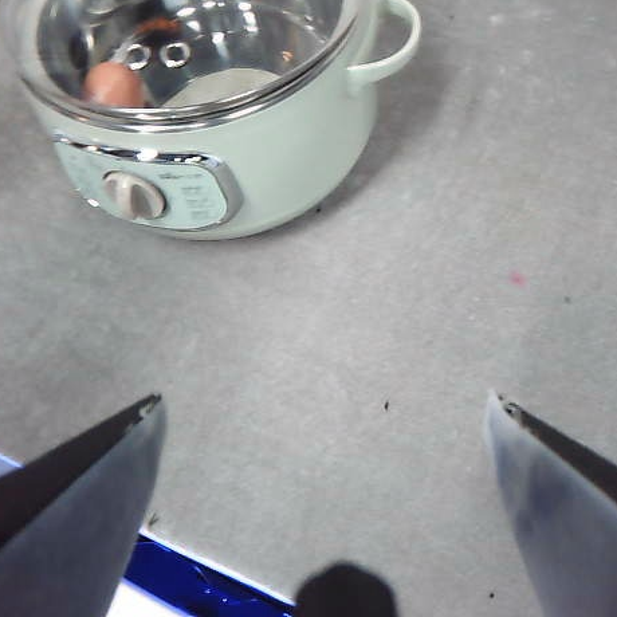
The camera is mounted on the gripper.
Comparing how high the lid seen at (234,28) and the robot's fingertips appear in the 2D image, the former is higher.
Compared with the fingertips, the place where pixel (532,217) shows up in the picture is higher.
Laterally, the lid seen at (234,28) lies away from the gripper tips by 3 inches to the left.
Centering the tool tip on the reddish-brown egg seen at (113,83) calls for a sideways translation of 6 inches to the left.
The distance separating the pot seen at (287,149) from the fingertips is 11 inches.
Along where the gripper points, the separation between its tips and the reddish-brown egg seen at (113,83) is 13 inches.
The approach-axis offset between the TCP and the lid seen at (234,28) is 16 inches.
